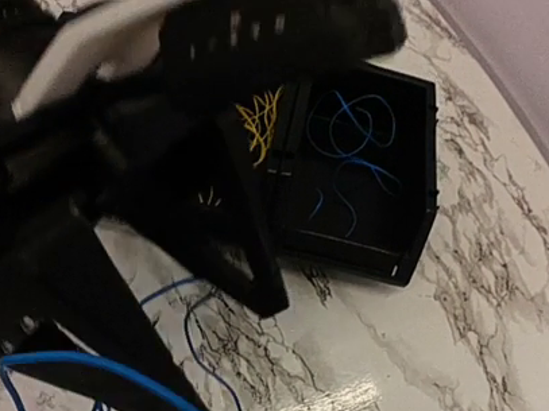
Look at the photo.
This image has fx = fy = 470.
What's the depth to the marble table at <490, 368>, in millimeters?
That's 358 millimeters.
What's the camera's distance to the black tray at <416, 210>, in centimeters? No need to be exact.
I'd say 35 centimeters.
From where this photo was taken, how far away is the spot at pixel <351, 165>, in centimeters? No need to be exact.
44 centimeters or so.
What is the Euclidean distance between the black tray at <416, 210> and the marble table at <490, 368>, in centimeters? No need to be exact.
That's roughly 16 centimeters.
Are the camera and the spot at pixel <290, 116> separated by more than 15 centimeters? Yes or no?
yes
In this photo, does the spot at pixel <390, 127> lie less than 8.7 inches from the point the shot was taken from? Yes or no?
no
